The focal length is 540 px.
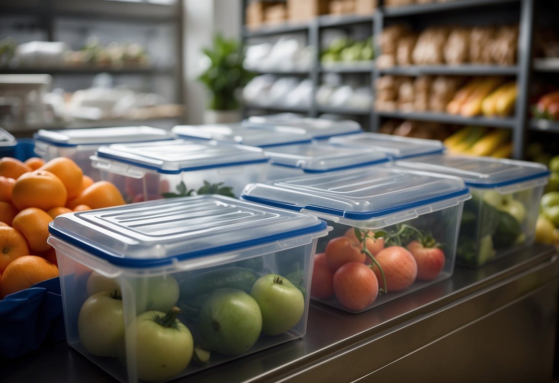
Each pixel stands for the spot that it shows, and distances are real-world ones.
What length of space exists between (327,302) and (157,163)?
0.50 meters

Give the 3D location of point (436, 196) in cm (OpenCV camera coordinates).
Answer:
(32, 1, 112)

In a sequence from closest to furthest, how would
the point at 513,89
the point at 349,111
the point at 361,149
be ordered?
the point at 361,149
the point at 513,89
the point at 349,111

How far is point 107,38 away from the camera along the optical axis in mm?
5765

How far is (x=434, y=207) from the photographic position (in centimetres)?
111

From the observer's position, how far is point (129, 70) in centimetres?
555

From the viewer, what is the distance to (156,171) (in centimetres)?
125

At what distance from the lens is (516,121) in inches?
130

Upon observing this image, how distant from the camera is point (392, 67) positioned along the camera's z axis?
4034 millimetres

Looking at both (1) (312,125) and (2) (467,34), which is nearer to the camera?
(1) (312,125)

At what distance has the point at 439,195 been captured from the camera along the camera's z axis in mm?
1124

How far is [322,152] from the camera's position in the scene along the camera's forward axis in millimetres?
1530

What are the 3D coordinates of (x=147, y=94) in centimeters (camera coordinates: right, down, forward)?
(-144, -107, 591)

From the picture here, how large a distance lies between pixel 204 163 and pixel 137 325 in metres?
0.57

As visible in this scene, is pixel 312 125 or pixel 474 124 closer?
pixel 312 125

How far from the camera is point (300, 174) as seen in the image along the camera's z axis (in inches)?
57.5

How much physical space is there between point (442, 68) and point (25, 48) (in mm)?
3636

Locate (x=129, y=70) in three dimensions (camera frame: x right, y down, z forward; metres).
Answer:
(-1.55, -1.24, 5.54)

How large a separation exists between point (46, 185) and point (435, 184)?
82 cm

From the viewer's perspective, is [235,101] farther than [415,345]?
Yes

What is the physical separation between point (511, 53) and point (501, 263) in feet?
7.84

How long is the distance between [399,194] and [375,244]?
11cm

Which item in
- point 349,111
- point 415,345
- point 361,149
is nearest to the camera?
point 415,345
